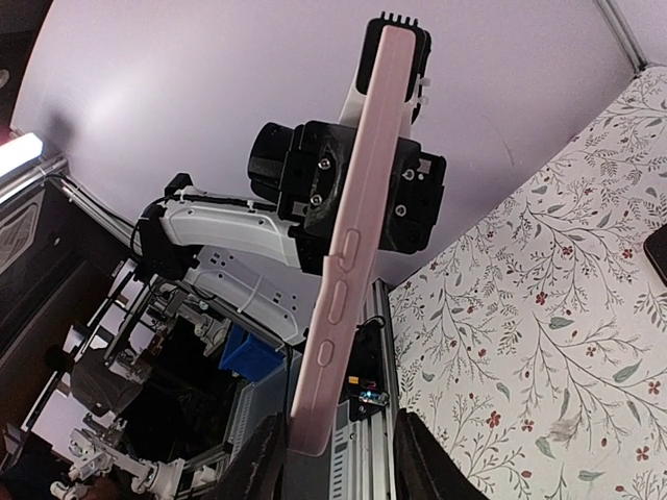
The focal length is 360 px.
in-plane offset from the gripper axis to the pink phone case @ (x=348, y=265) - right by 2 mm; up by 43 mm
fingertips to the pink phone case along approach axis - 22 mm
